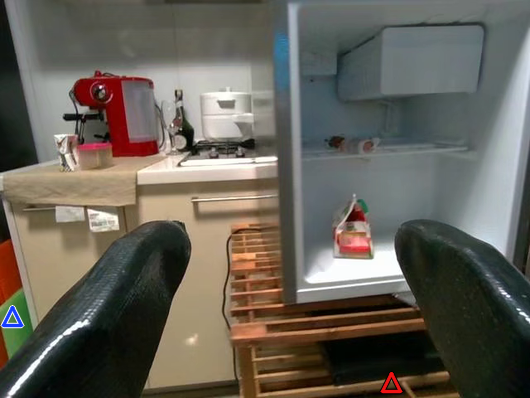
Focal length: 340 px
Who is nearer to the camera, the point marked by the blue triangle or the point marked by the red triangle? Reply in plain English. Checking the point marked by the blue triangle against the point marked by the red triangle, the one with less depth is the point marked by the red triangle.
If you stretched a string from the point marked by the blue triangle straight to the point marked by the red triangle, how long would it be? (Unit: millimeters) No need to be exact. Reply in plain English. The vector from the point marked by the blue triangle to the point marked by the red triangle has a length of 972 mm.
